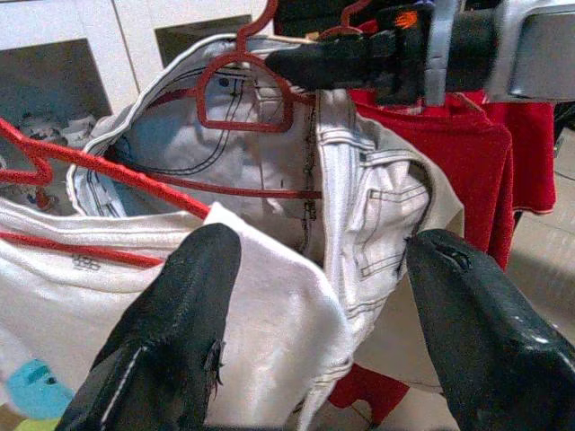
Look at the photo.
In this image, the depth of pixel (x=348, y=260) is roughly 28.1 centimeters.
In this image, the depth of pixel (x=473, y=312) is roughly 6.8 centimeters.
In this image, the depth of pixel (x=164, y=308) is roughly 6.5 centimeters.
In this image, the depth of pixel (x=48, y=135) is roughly 72.8 centimeters.
